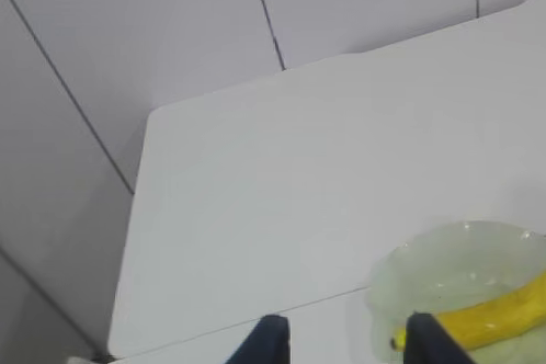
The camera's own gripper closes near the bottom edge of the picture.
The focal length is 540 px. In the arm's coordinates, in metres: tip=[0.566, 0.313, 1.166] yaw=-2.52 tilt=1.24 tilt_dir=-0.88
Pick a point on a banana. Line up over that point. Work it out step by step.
Banana: pixel (504, 317)
Where the gripper would land: below the image
Offset right in the image ≈ 0.097 m
Offset up in the image ≈ 0.265 m
Image right, in the arm's axes = (cos(yaw), sin(yaw)) = (cos(-2.52), sin(-2.52)) = (-0.813, -0.582)
Image up, in the arm's axes = (-sin(yaw), cos(yaw)) = (0.582, -0.813)
Move = offset right * image right + offset up * image up = 0.097 * (-0.813, -0.582) + 0.265 * (0.582, -0.813) = (0.075, -0.272) m
Target = tip + move = (0.566, 0.313) + (0.075, -0.272) = (0.641, 0.041) m
Length of the move = sqrt(0.075^2 + (-0.272)^2) = 0.282 m
Lined up already (within 0.02 m)? 0.282 >= 0.02, so no
